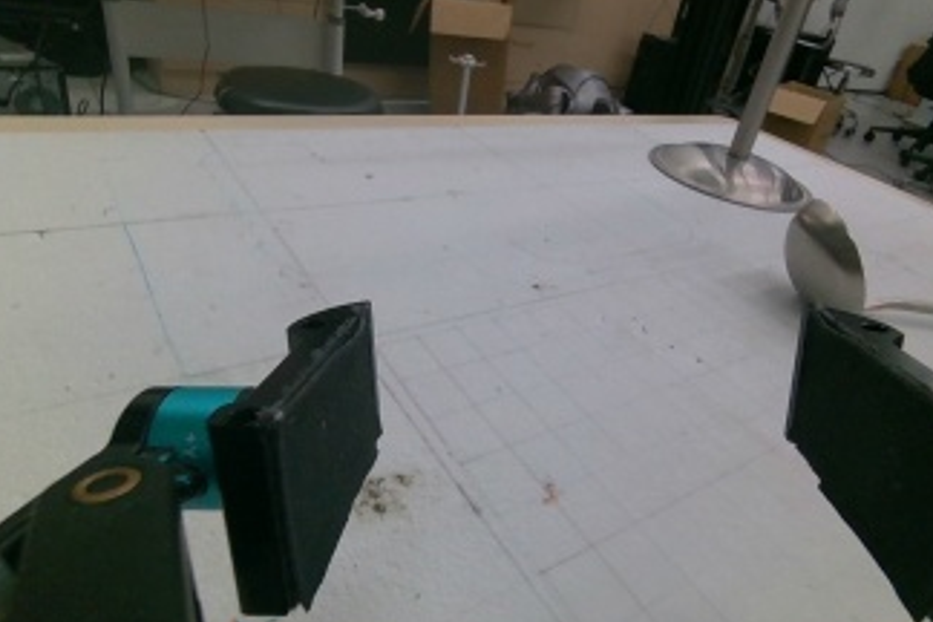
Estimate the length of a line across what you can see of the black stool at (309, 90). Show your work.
Physical span ≈ 29.6 cm
Edges: (217, 90), (370, 90)
Span in the image = 370 − 217 = 153 px
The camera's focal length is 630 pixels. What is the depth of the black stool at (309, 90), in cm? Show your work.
Depth = focal length × physical span ÷ span in the image = 630 × 29.6 ÷ 153 = 121.9 cm
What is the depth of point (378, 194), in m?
0.387
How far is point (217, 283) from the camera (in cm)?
27.6
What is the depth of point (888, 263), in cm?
45.7
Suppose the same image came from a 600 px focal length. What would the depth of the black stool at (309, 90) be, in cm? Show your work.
Depth = focal length × physical span ÷ span in the image = 600 × 29.6 ÷ 153 = 116.1 cm
